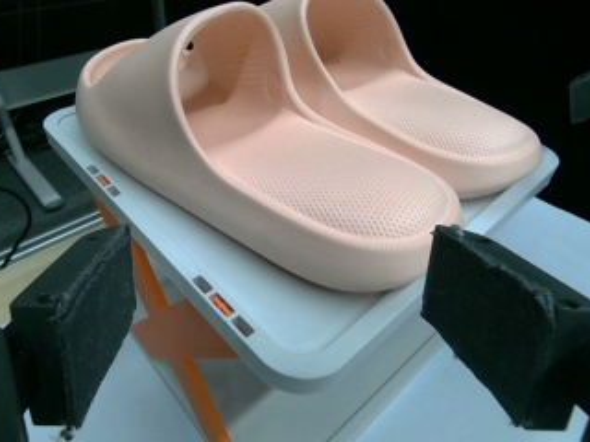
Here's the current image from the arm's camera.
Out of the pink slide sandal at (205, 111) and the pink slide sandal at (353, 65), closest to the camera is the pink slide sandal at (205, 111).
